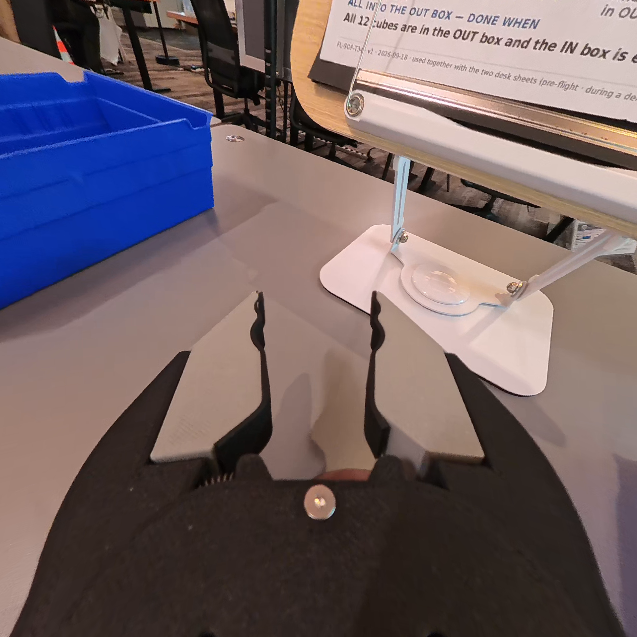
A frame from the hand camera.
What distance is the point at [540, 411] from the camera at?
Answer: 0.211 m
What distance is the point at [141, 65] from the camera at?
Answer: 3.072 m
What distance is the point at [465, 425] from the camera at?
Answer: 0.068 m
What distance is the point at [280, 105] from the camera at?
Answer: 3.323 m
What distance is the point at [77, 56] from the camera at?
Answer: 2.873 m
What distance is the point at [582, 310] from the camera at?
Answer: 0.300 m
